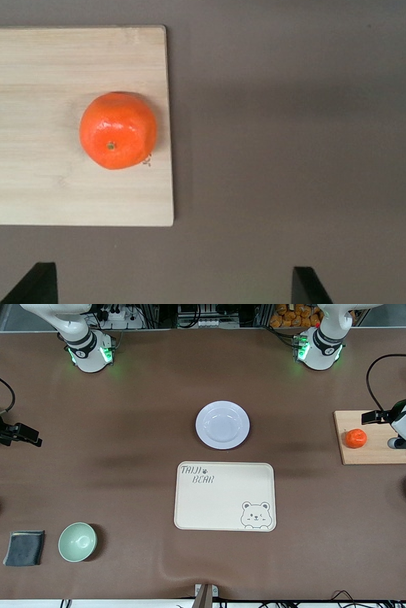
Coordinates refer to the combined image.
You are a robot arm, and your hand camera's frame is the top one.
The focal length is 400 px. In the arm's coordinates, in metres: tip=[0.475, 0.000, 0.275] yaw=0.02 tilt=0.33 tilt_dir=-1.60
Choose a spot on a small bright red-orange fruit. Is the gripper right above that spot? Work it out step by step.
Small bright red-orange fruit: pixel (117, 129)
Going straight down, the gripper lands at: (193, 86)
Error right in the picture ≈ -0.070 m
Error up in the picture ≈ -0.021 m
Picture right, in the arm's axes = (cos(yaw), sin(yaw)) = (cos(0.02), sin(0.02)) = (1.000, 0.020)
Picture up, in the arm's axes = (-sin(yaw), cos(yaw)) = (-0.020, 1.000)
Move = error right · picture right + error up · picture up = -0.070 · (1.000, 0.020) + (-0.021) · (-0.020, 1.000) = (-0.070, -0.022) m
Goal = tip + move = (0.475, 0.000) + (-0.070, -0.022) = (0.405, -0.022) m
Length of the move = √((-0.070)² + (-0.022)²) = 0.073 m
Lined up (within 0.02 m)? 0.073 ≥ 0.02, so no
